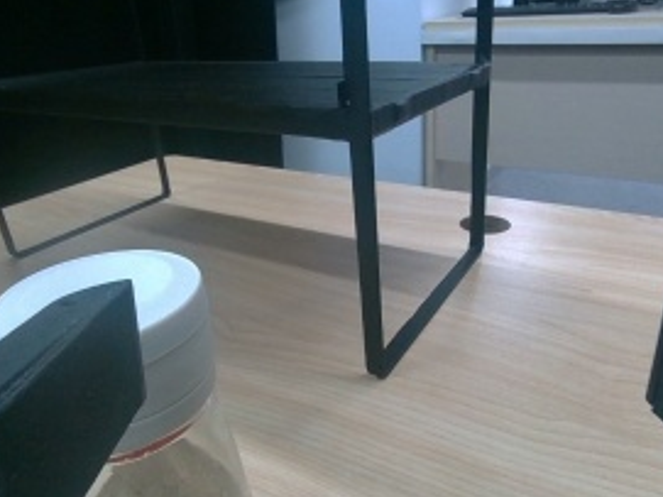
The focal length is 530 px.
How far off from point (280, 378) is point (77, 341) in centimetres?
28.7

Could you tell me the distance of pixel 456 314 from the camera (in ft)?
1.318

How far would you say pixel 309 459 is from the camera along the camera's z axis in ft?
0.919

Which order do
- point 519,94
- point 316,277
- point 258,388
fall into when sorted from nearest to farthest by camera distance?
point 258,388
point 316,277
point 519,94

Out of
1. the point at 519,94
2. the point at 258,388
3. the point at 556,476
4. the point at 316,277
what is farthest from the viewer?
the point at 519,94

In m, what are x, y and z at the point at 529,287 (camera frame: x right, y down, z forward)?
(0.164, 0.032, 0.434)

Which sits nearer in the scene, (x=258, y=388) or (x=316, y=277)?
(x=258, y=388)

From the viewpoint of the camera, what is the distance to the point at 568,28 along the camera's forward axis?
4.414 ft

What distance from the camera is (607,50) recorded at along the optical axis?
1325mm

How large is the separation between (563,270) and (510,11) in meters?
1.390

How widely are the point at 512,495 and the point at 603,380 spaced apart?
11.4 cm

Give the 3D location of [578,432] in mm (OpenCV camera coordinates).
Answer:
(135, 101, 284)

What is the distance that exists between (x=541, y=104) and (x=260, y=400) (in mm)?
1397

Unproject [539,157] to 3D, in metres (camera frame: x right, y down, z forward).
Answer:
(0.606, -0.263, 1.537)

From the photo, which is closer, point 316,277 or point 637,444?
point 637,444

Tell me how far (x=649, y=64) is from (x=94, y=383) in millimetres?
1535

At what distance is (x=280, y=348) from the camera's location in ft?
1.242

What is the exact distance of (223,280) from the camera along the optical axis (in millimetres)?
481

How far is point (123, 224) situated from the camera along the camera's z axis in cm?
63.1

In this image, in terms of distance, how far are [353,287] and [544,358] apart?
0.168 metres

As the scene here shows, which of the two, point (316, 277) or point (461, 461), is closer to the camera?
point (461, 461)

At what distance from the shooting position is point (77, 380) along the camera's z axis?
0.229ft

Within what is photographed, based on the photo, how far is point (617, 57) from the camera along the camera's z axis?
51.97 inches
